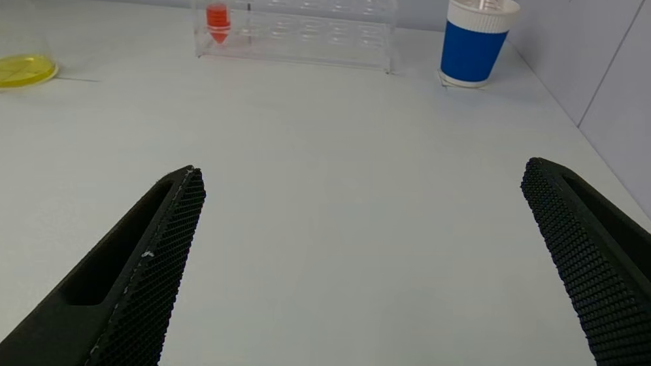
**Depth to pixel <522, 46>, please. [mm] Tell me briefly.**
Close to 599 millimeters.

**Find the depth of pixel <580, 217>. [mm] Tell me briefly.**
The camera is 95 millimeters from pixel <580, 217>.

**Under 300 millimeters from the camera, pixel <128, 6>? Reply YES or NO.**
NO.

**I'd like to know which is nearer the camera: pixel <640, 57> or pixel <295, 358>. Tell me briefly.**
Going with pixel <295, 358>.

**Work out how far pixel <501, 76> is from the camera's viewpoint. [mm] Tell me briefly.**
Its depth is about 542 millimeters.

